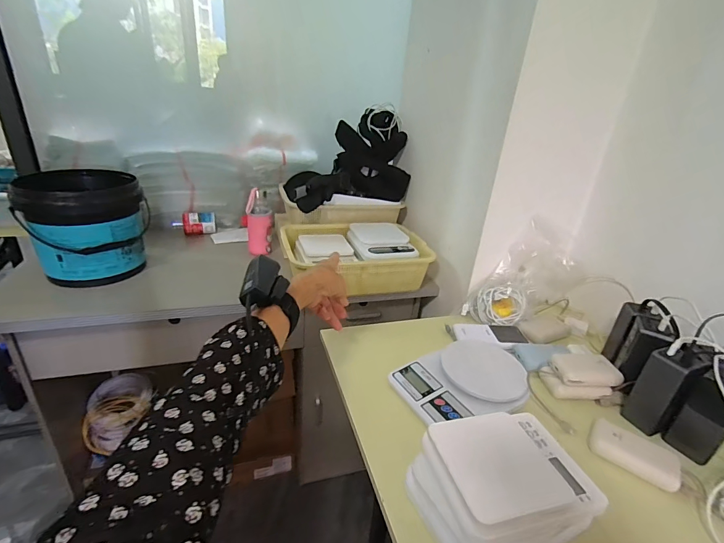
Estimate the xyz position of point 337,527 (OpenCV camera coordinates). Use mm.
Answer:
(-72, 753, 1082)

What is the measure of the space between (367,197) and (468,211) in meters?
0.33

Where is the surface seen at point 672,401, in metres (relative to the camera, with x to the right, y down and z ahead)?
(0.449, 0.188, 0.531)

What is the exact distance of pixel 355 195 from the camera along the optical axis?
102.4cm

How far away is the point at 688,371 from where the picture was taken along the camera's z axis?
505mm

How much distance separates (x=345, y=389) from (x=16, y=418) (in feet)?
5.10

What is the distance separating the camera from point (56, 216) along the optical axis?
0.76 m

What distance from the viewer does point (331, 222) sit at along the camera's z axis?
3.415 ft

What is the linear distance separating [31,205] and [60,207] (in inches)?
1.78

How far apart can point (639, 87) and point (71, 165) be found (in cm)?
137.5

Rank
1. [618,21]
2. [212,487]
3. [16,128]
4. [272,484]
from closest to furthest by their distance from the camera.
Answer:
[212,487]
[618,21]
[16,128]
[272,484]

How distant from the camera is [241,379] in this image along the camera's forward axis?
12.64 inches

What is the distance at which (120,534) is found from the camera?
0.18 meters

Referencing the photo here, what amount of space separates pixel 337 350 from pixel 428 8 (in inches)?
34.30

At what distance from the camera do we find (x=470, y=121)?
80.3cm

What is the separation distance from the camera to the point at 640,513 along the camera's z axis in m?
0.44

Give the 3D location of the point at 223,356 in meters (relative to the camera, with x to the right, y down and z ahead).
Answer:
(-0.123, 0.075, 0.326)

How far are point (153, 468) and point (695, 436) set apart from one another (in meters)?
0.67

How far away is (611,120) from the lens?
762mm

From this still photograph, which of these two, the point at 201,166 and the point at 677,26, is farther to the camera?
the point at 201,166

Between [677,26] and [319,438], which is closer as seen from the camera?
[677,26]

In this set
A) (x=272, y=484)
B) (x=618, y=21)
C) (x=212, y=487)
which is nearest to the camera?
(x=212, y=487)

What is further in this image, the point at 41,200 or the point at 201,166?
the point at 201,166
